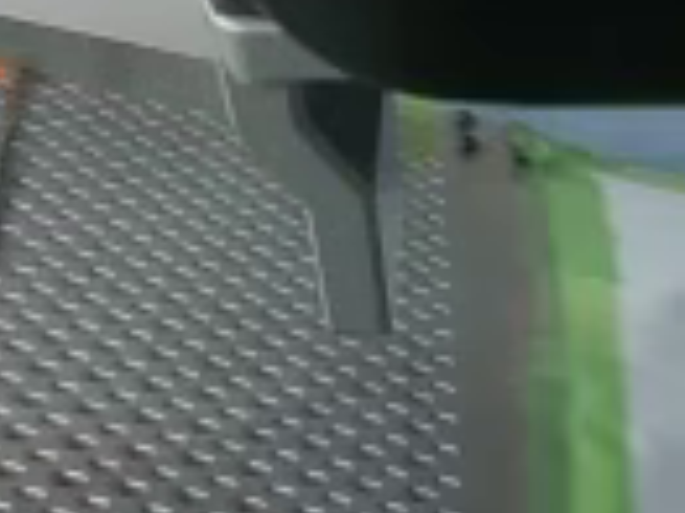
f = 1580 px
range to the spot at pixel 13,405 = 572 mm.
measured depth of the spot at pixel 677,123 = 977 mm.
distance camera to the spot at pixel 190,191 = 730 mm.
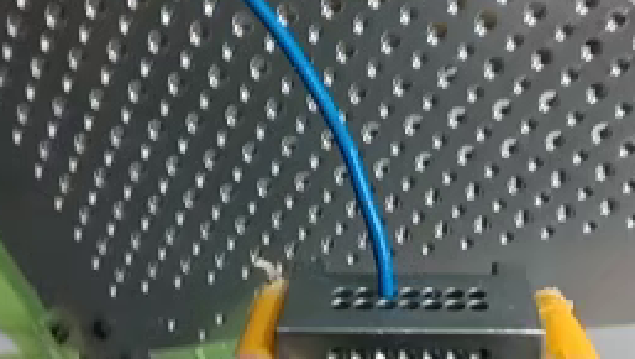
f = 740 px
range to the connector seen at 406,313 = 114 mm.
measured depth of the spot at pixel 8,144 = 385 mm.
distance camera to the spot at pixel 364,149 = 346 mm.
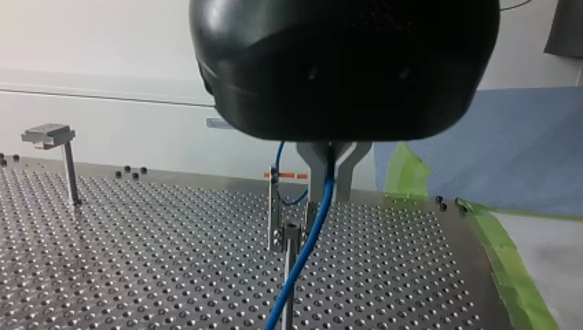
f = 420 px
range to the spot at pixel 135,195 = 629 mm.
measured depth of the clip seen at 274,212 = 285 mm.
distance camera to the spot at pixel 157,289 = 416 mm.
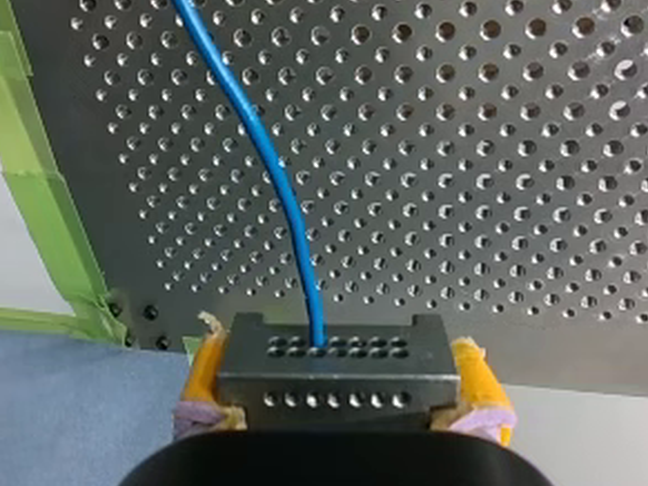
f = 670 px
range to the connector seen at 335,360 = 116 mm.
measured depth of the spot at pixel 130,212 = 429 mm.
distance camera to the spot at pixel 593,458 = 477 mm.
